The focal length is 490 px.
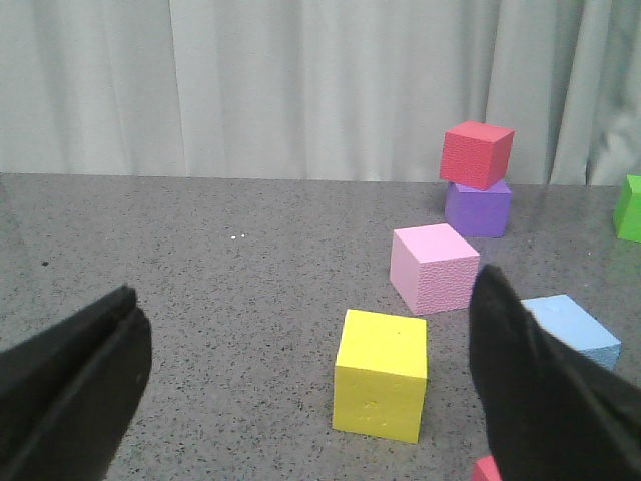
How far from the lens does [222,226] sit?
62.1 centimetres

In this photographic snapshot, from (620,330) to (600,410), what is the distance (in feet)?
1.50

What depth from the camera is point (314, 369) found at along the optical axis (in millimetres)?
405

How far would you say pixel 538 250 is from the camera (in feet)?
1.90

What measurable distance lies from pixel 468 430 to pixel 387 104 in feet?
1.55

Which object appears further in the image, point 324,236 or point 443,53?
point 443,53

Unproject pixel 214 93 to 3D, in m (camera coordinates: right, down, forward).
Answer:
(-0.152, -0.178, 0.702)

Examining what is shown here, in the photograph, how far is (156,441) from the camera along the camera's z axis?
34.4cm

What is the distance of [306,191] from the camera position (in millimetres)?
720

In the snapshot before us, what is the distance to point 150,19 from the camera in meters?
0.66

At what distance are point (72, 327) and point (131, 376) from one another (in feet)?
0.06

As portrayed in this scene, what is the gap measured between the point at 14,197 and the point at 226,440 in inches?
20.90

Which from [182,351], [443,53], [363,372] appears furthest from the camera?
[443,53]

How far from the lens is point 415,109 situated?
0.71 meters

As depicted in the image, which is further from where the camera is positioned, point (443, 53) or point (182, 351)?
point (443, 53)

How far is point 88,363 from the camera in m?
0.08

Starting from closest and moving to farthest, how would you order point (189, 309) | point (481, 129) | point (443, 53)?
1. point (189, 309)
2. point (481, 129)
3. point (443, 53)

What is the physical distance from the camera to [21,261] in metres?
0.55

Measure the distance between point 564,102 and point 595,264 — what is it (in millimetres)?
258

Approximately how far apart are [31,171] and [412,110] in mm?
591

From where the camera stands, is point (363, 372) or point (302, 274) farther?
point (302, 274)

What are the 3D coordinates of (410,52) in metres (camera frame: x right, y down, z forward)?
(0.121, -0.226, 0.674)

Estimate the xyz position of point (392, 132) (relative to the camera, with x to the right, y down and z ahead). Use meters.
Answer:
(0.104, -0.126, 0.724)
